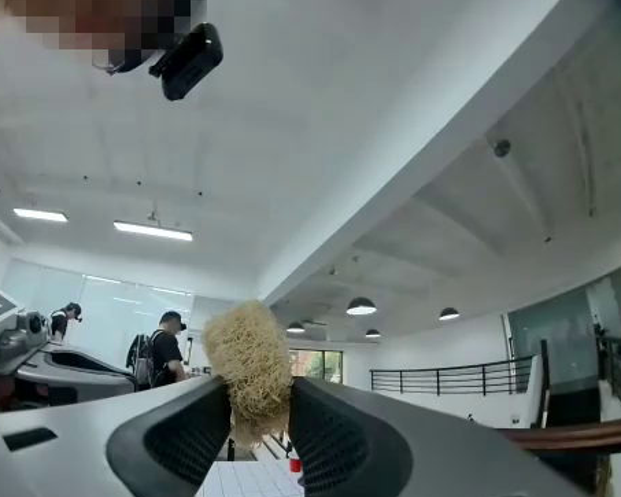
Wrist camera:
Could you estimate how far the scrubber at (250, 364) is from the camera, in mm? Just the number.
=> 86
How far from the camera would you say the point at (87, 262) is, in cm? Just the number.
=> 262
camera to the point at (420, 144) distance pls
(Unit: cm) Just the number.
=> 99
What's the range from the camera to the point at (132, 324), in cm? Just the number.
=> 270
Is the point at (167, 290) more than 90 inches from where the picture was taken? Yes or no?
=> yes
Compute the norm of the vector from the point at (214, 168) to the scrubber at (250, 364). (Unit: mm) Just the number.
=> 3171
